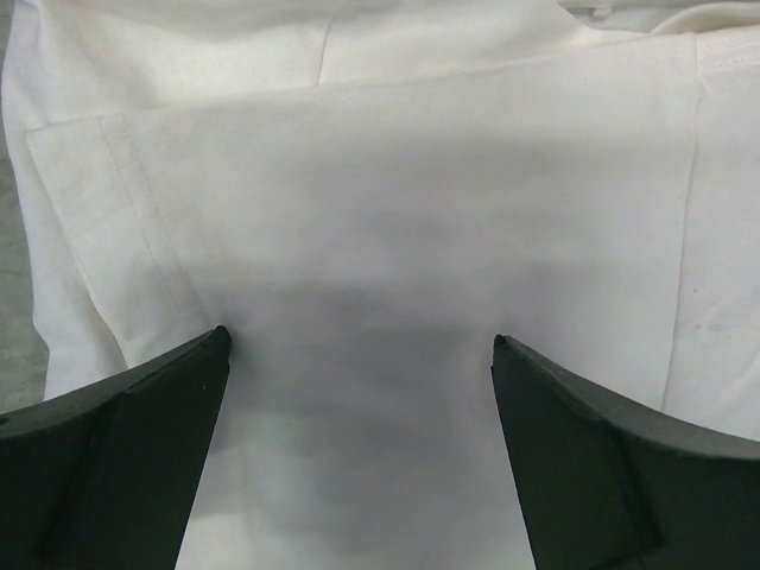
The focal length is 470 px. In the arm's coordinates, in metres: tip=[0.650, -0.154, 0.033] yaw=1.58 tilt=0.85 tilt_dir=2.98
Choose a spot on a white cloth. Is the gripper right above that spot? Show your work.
White cloth: pixel (399, 183)
Spot straight below the gripper: (355, 338)
Gap right in the image ≈ 0.013 m
Gap up in the image ≈ 0.051 m
Image right, in the arm's axes = (cos(yaw), sin(yaw)) = (cos(1.58), sin(1.58)) = (-0.009, 1.000)
Image up, in the arm's axes = (-sin(yaw), cos(yaw)) = (-1.000, -0.009)
Move = gap right × image right + gap up × image up = 0.013 × (-0.009, 1.000) + 0.051 × (-1.000, -0.009) = (-0.051, 0.013) m
Goal = tip + move = (0.650, -0.154) + (-0.051, 0.013) = (0.599, -0.141) m
Length of the move = √((-0.051)² + 0.013²) = 0.053 m
Lined up (within 0.02 m)? 0.053 ≥ 0.02, so no
